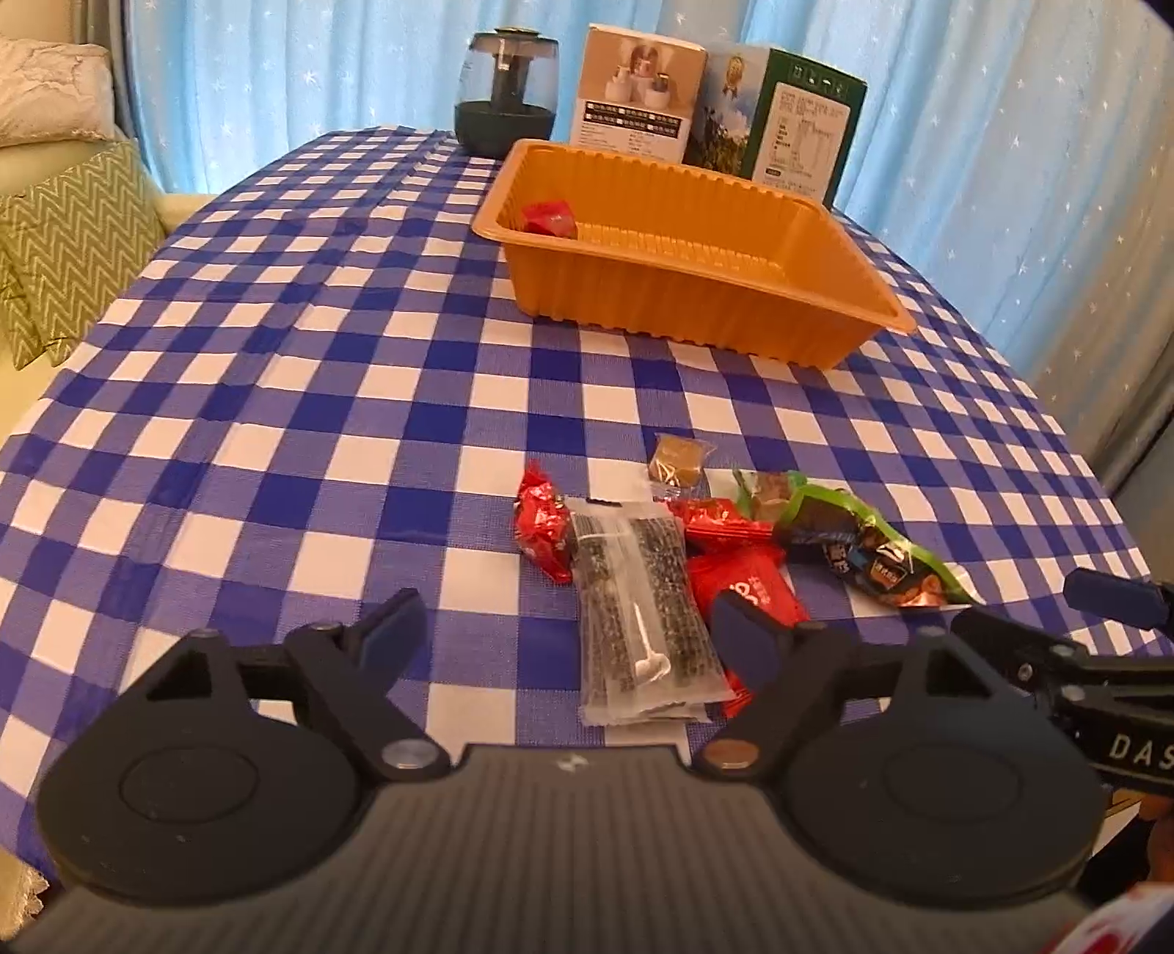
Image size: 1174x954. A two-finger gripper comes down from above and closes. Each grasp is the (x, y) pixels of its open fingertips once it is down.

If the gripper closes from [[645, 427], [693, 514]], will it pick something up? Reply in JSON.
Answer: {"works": false, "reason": "blocked"}

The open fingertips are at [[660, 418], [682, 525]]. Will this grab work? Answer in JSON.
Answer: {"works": false, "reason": "blocked"}

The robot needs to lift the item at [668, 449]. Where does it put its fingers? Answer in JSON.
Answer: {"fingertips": [[628, 476], [730, 458]]}

